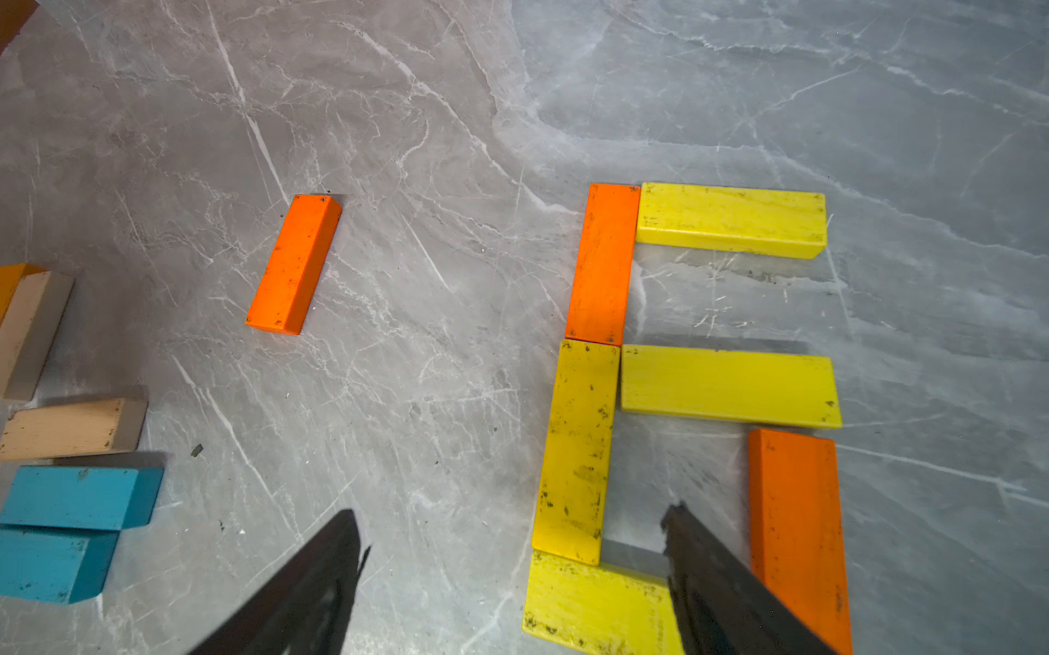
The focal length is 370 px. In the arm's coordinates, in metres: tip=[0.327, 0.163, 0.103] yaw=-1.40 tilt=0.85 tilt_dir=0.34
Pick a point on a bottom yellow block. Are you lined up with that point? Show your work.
Bottom yellow block: pixel (599, 610)
Going straight down, the gripper lands at: (546, 506)
Error right in the image ≈ 0.021 m
Error up in the image ≈ -0.035 m
Image right, in the arm's axes = (cos(yaw), sin(yaw)) = (cos(-1.40), sin(-1.40)) = (0.170, -0.985)
Image up, in the arm's axes = (-sin(yaw), cos(yaw)) = (0.985, 0.170)
Move = error right × image right + error up × image up = 0.021 × (0.170, -0.985) + (-0.035) × (0.985, 0.170) = (-0.031, -0.027) m
New position = tip + move = (0.327, 0.163) + (-0.031, -0.027) = (0.296, 0.136) m
Distance to move = √((-0.031)² + (-0.027)²) = 0.041 m
Lined up (within 0.02 m)? 0.041 ≥ 0.02, so no
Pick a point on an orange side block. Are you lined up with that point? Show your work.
Orange side block: pixel (795, 506)
Going straight down, the gripper lands at: (546, 506)
Error right in the image ≈ 0.102 m
Error up in the image ≈ 0.003 m
Image right, in the arm's axes = (cos(yaw), sin(yaw)) = (cos(-1.40), sin(-1.40)) = (0.170, -0.985)
Image up, in the arm's axes = (-sin(yaw), cos(yaw)) = (0.985, 0.170)
Move = error right × image right + error up × image up = 0.102 × (0.170, -0.985) + 0.003 × (0.985, 0.170) = (0.020, -0.100) m
New position = tip + move = (0.327, 0.163) + (0.020, -0.100) = (0.347, 0.063) m
Distance to move = √(0.020² + (-0.100)²) = 0.102 m
Lined up (within 0.02 m)? 0.102 ≥ 0.02, so no
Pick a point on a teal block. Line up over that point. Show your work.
Teal block: pixel (107, 492)
Going straight down, the gripper lands at: (546, 506)
Error right in the image ≈ -0.246 m
Error up in the image ≈ 0.000 m
Image right, in the arm's axes = (cos(yaw), sin(yaw)) = (cos(-1.40), sin(-1.40)) = (0.170, -0.985)
Image up, in the arm's axes = (-sin(yaw), cos(yaw)) = (0.985, 0.170)
Move = error right × image right + error up × image up = -0.246 × (0.170, -0.985) + 0.000 × (0.985, 0.170) = (-0.042, 0.242) m
New position = tip + move = (0.327, 0.163) + (-0.042, 0.242) = (0.285, 0.405) m
Distance to move = √((-0.042)² + 0.242²) = 0.246 m
Lined up already (within 0.02 m)? 0.246 ≥ 0.02, so no
